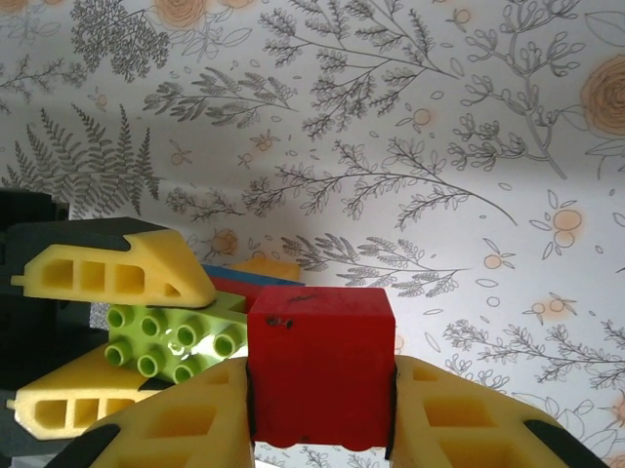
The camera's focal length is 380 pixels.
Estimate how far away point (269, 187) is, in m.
0.24
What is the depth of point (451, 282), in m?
0.22
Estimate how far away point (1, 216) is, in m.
0.15
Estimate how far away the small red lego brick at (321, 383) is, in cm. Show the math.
Physical size ≈ 3.5 cm
Endpoints: (321, 288), (321, 444)
Apparent size = 444 - 288 = 156 px
Distance = focal length · physical size / apparent size = 380 · 3.5 / 156 = 8.5 cm
